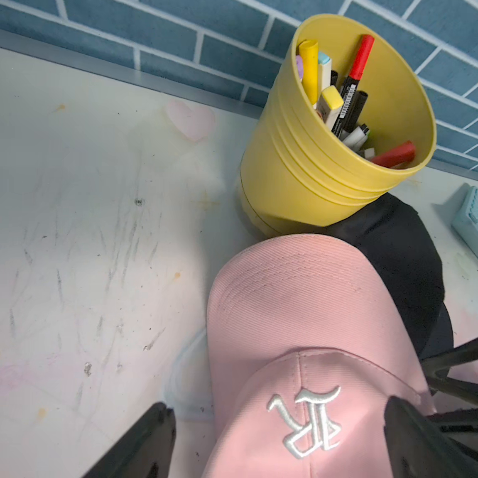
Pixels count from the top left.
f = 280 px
<question>To withdraw sideways from the pink cap at pixel (311, 350), should the gripper move to the left or to the right?</question>
<answer>left</answer>
<question>Using the marker at pixel (366, 42) as the anchor, which vertical direction in the image is the pink cap at pixel (311, 350)? Answer up or down.</question>
<answer>down</answer>
<question>Horizontally, is the marker at pixel (366, 42) on the left of the gripper? Return a boolean.</question>
<answer>false</answer>
<question>If the gripper travels 9.4 cm the way it's pointing, do its fingertips stop short of the point level with the marker at pixel (366, 42)? Return a boolean.</question>
<answer>true</answer>
<question>Would advancing the gripper 20 cm along its pointing direction carry the fingertips beyond the point level with the pink cap at pixel (311, 350)? Return a boolean.</question>
<answer>true</answer>
